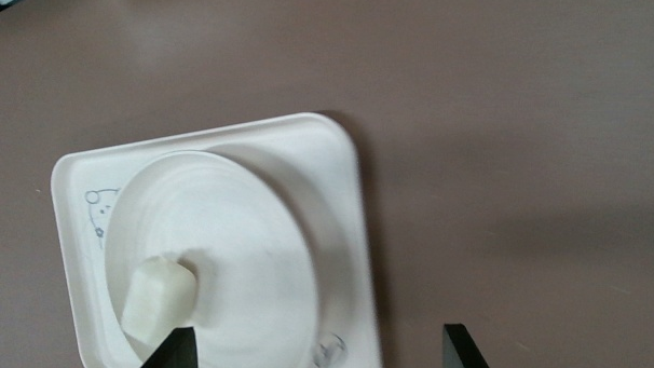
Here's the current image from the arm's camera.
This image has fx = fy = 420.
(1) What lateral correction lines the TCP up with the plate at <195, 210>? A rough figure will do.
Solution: left 0.11 metres
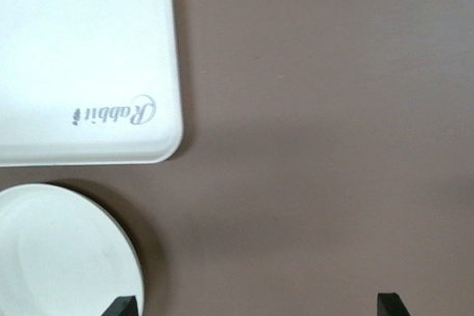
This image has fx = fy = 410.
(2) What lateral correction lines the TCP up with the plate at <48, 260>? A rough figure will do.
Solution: left 0.23 metres
